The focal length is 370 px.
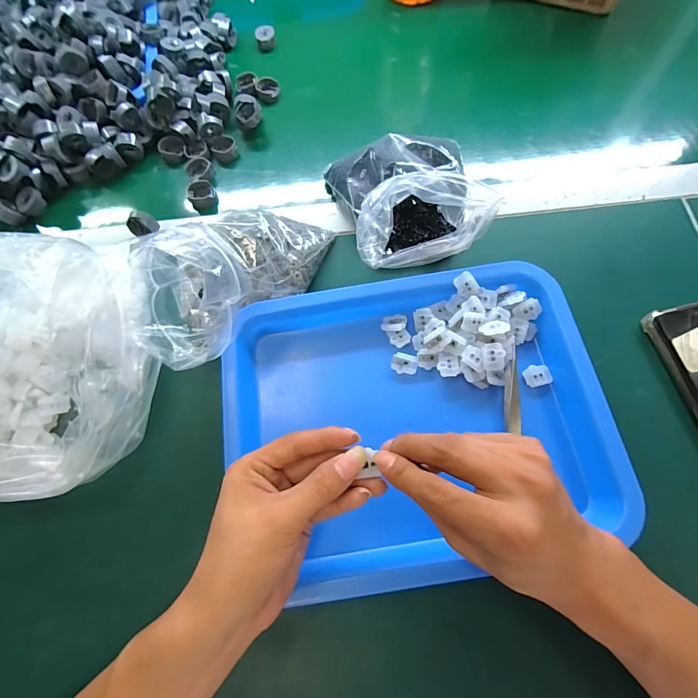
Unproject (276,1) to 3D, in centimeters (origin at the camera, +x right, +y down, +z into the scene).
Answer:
(-10.5, -50.7, 53.6)

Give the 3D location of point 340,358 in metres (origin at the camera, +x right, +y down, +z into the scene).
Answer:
(-0.008, 0.008, 0.327)

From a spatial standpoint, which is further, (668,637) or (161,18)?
(161,18)

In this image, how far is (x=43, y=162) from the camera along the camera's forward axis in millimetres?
395

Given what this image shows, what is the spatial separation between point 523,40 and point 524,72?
0.137 ft

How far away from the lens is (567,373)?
0.289 meters

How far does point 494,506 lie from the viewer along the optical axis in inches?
6.91

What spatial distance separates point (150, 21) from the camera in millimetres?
464

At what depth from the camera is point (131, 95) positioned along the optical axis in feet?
1.333

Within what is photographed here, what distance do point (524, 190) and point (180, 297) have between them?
35.3cm

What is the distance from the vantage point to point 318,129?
2.219 ft

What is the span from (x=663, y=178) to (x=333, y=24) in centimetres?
52.0

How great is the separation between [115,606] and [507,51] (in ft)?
2.651

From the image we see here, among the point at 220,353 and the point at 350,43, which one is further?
the point at 350,43

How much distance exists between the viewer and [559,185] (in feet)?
1.229

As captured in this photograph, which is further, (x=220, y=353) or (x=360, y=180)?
(x=360, y=180)

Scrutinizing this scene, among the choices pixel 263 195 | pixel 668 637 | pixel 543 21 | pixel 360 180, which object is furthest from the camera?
pixel 263 195

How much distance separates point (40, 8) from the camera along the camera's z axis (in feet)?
1.409

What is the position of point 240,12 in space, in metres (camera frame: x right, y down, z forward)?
(-0.156, -0.486, 0.531)

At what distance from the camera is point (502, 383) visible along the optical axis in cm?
30.1

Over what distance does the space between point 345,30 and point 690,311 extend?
618 mm

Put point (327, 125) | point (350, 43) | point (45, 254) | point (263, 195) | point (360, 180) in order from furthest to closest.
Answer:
point (263, 195), point (327, 125), point (350, 43), point (360, 180), point (45, 254)

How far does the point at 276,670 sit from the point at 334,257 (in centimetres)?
33.1
